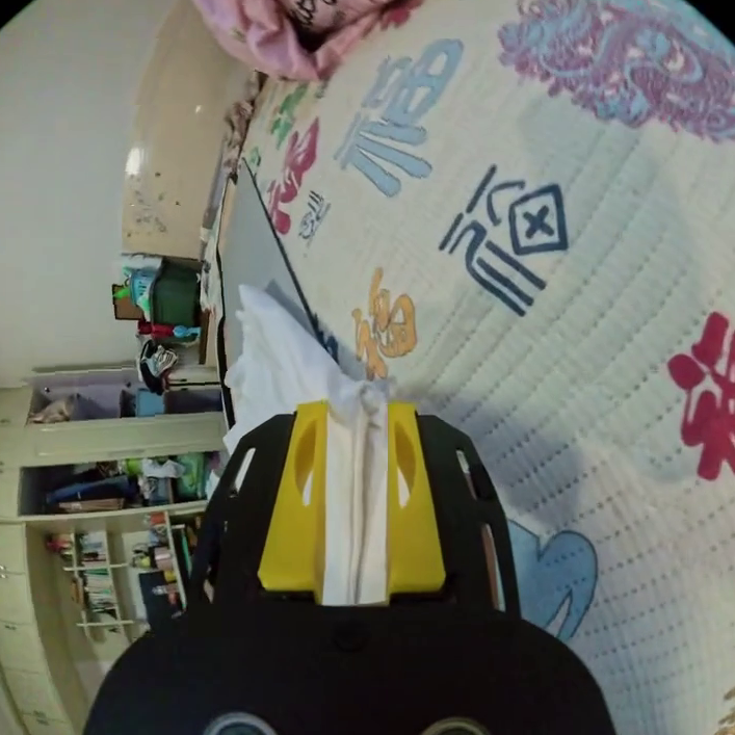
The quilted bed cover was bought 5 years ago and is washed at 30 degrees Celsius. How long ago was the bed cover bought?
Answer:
5 years ago
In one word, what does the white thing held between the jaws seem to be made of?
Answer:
Fabric
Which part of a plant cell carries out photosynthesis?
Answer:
The chloroplast
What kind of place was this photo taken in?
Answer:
It looks like a lived-in bedroom, with a bed in the foreground and storage along the wall.
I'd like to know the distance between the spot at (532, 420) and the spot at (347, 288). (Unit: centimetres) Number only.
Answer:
17.7
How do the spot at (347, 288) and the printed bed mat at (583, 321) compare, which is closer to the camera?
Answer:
printed bed mat at (583, 321)
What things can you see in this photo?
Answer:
A gripper, white cloth, patterned bedding, pink fabric, shelves, cabinets and assorted clutter
